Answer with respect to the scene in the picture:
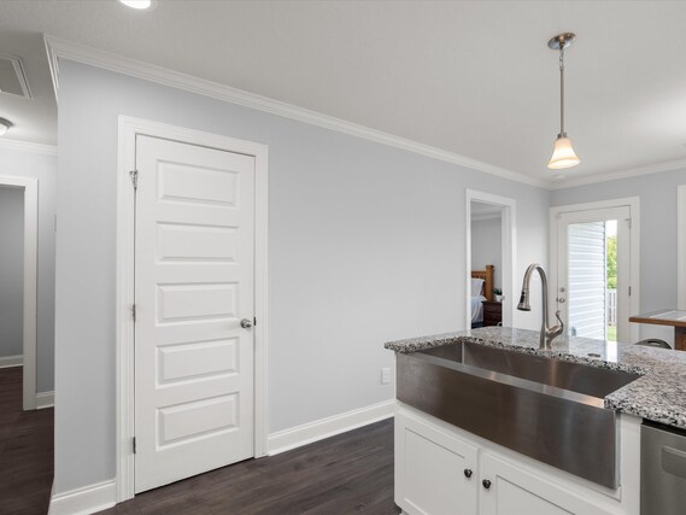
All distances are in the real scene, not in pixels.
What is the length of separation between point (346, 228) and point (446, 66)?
1.43 m

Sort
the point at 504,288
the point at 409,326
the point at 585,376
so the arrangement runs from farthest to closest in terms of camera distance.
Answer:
the point at 504,288 > the point at 409,326 > the point at 585,376

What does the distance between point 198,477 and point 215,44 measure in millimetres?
2619

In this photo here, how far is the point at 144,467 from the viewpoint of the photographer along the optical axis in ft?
7.30

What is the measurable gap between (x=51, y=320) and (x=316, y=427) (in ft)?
9.56

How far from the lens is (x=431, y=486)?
1.66 metres

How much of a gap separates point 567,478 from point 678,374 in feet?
1.91

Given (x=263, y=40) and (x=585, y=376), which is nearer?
(x=585, y=376)

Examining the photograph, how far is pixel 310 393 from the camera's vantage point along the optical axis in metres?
2.93

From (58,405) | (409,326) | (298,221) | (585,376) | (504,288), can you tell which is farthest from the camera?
(504,288)

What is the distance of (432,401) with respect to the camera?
5.47ft

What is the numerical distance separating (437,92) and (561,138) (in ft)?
3.17

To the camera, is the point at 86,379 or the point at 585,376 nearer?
the point at 585,376

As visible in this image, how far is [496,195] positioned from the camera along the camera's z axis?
4.57 m

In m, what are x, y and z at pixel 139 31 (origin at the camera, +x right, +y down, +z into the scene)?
(-1.07, -1.19, 1.98)

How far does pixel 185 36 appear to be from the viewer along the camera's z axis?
2.02 meters

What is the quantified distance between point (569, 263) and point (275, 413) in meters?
4.44

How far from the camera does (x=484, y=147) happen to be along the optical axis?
12.6 ft

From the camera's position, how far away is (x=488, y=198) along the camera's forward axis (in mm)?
4475

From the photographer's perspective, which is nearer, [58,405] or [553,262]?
[58,405]

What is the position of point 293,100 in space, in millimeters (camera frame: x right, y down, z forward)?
(-365, -1164, 2770)

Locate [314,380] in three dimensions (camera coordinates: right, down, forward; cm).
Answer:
(-23, 97, 295)

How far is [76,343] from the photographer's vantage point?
2.09m
